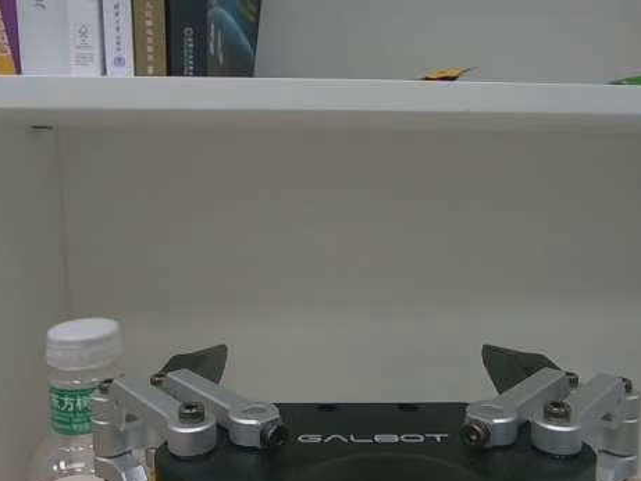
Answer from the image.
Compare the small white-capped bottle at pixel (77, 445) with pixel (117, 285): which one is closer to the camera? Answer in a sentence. In the depth comparison of the small white-capped bottle at pixel (77, 445) and pixel (117, 285), the closer one is the small white-capped bottle at pixel (77, 445).
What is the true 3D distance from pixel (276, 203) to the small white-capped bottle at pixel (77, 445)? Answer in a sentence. As the crow flies, pixel (276, 203) to the small white-capped bottle at pixel (77, 445) is 12.0 inches.
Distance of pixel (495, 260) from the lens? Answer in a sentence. The z-distance from the camera to pixel (495, 260) is 23.0 inches.
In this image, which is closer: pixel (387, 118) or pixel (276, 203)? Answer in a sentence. Between pixel (276, 203) and pixel (387, 118), the nearer to the camera turns out to be pixel (387, 118).
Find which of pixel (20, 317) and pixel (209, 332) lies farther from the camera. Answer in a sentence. From the camera's viewpoint, the farther of pixel (20, 317) and pixel (209, 332) is pixel (209, 332).
